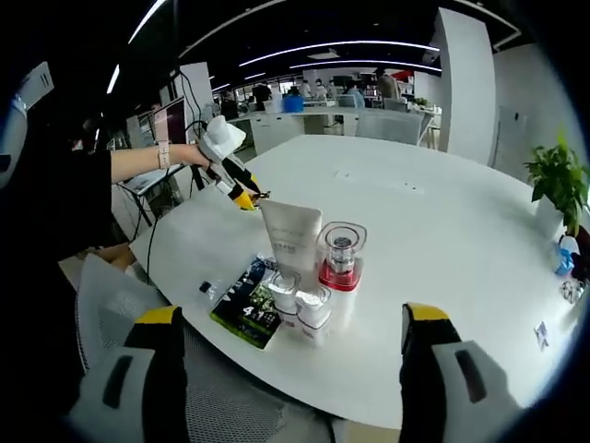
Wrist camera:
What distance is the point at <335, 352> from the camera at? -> 20.9 centimetres.
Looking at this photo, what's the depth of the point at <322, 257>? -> 16.3 centimetres.
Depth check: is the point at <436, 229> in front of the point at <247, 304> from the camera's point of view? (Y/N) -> N.
